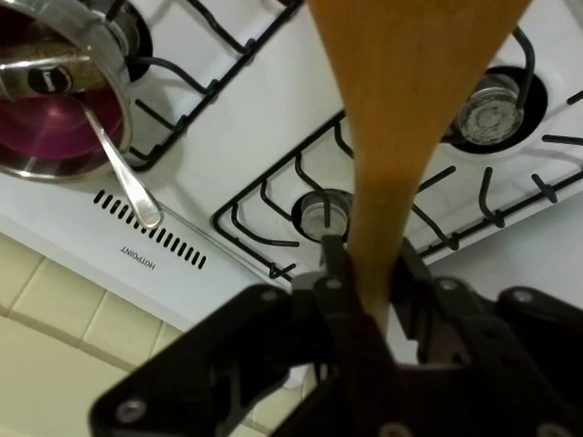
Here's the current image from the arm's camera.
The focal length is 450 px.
What depth does the camera see the metal spoon @ (126,181) at (centimetres)?

37.6 cm

How much extra distance from the camera does the spot at pixel (95,270) have compared with the spot at pixel (12,394) (centimetres)?

6.7 cm

Can you see whether the spice jar @ (48,73) or the bowl @ (33,173) is farther from the camera?

The bowl

What is the depth value of the spot at pixel (349,88) (centimetres)?

11.5 cm

Which is nearer to us in this shot, the spot at pixel (540,187) or the spot at pixel (546,224)?

The spot at pixel (540,187)

How far is the metal spoon @ (126,181) to the bowl @ (33,173) (centimetres)?

9.5 cm

